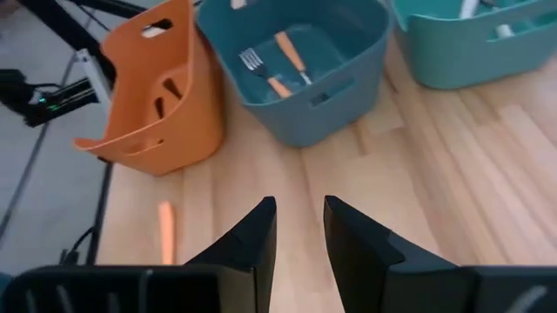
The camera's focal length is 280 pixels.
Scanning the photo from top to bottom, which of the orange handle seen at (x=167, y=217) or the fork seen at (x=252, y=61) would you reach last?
The orange handle
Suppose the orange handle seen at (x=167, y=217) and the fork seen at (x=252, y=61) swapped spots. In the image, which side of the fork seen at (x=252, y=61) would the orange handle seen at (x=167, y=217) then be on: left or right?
Right
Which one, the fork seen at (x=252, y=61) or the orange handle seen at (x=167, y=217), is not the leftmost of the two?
The fork
